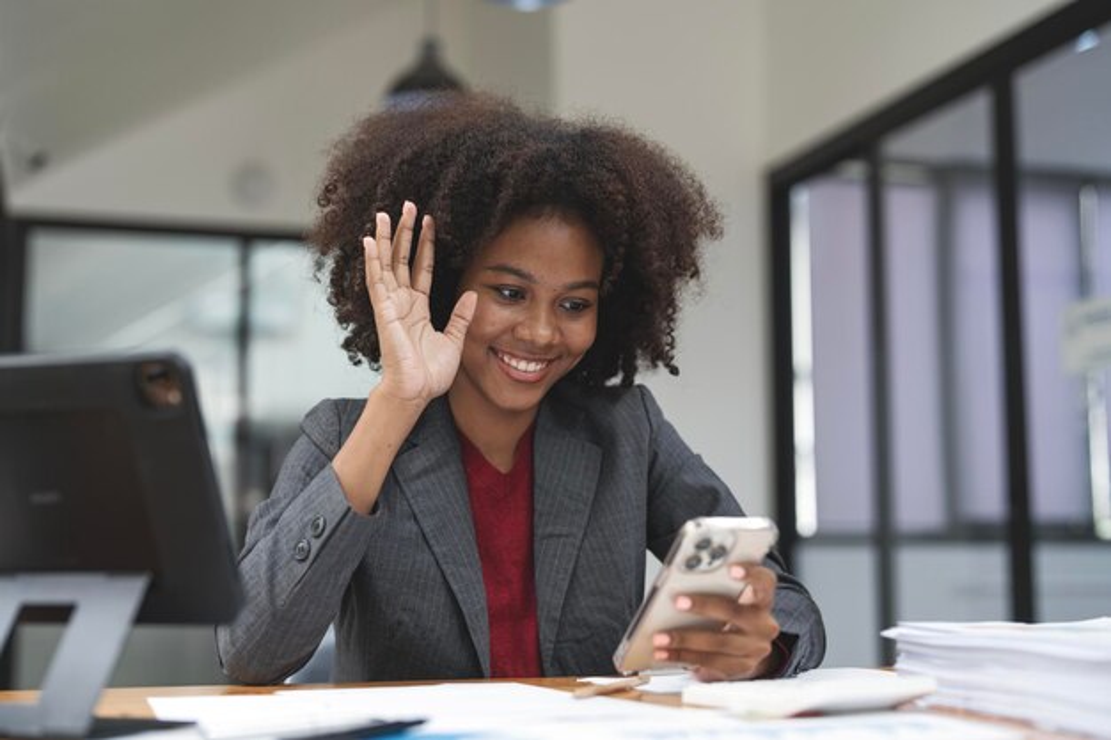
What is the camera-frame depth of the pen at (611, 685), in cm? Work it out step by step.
Edges: (573, 693), (649, 680)
Actual size parallel to the image plane ≈ 7.6 cm
Size in the image = √((649 − 573)² + (693 − 680)²) = 77 px
Focal length ≈ 1310 px
Distance = focal length × actual size / size in the image = 1310 × 7.6 / 77 = 129.3 cm
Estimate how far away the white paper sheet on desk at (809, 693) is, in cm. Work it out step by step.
Edges: (682, 702), (935, 683)
Actual size parallel to the image plane ≈ 21.7 cm
Size in the image = √((935 − 682)² + (702 − 683)²) = 254 px
Distance = focal length × actual size / size in the image = 1310 × 21.7 / 254 = 111.9 cm
